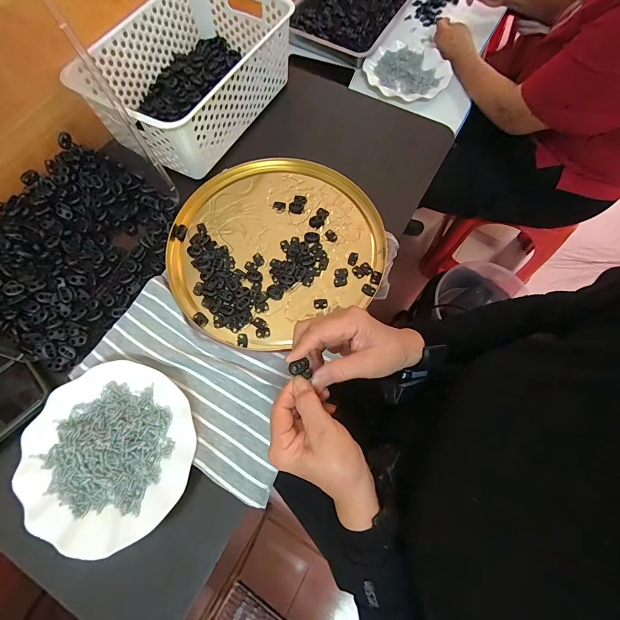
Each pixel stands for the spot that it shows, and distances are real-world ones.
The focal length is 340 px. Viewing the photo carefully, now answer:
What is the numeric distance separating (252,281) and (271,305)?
0.147 feet

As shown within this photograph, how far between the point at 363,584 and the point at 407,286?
3.723ft

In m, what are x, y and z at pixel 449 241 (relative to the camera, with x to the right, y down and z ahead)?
(0.514, -0.252, 1.232)

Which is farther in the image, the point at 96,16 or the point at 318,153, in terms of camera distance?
the point at 318,153

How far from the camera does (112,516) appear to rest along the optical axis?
34.7 cm

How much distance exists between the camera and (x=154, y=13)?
527 millimetres

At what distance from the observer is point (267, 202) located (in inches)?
19.71

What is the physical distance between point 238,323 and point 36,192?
33.9 cm

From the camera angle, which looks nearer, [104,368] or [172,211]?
[104,368]

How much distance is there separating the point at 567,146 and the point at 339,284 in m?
0.59

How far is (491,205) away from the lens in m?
0.86

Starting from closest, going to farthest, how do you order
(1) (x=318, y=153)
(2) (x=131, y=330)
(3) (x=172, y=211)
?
(2) (x=131, y=330), (3) (x=172, y=211), (1) (x=318, y=153)

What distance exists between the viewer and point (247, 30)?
0.58 metres

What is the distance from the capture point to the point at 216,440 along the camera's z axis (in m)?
0.38

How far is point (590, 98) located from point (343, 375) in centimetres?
66.1

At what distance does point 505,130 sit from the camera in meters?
0.70

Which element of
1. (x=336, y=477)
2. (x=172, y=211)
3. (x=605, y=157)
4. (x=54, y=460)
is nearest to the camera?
(x=336, y=477)

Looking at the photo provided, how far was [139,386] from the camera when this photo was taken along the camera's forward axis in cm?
39.3

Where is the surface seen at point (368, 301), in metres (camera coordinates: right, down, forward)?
(0.078, -0.011, 0.447)

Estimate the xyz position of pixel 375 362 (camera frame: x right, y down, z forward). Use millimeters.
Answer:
(65, 52, 328)

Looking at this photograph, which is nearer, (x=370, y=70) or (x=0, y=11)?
(x=0, y=11)

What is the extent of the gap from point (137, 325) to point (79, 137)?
1.006ft

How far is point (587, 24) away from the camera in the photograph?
54.4 centimetres
